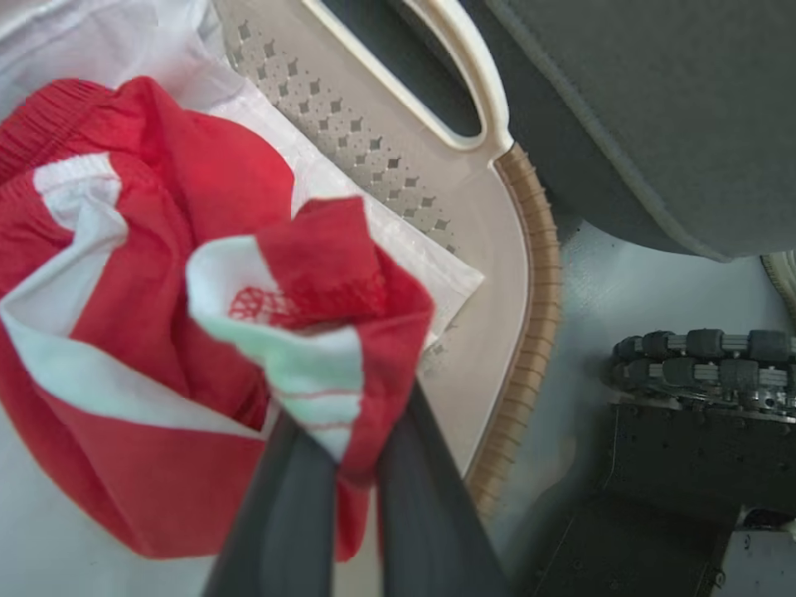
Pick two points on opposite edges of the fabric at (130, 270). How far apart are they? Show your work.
Physical span ≈ 13.2 cm
Edge pixels: (44, 469), (199, 115)
Span in the image = sqrt((199 - 44)^2 + (469 - 115)^2) = 386 px
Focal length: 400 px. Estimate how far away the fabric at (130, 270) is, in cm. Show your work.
Depth = focal length * physical span / span in the image = 400 * 13.2 / 386 = 13.7 cm
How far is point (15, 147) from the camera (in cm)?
13.5
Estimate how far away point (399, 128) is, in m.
0.178
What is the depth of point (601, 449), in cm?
36.2
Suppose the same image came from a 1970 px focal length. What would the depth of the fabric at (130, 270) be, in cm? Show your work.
Depth = focal length * physical span / span in the image = 1970 * 13.2 / 386 = 67.4 cm
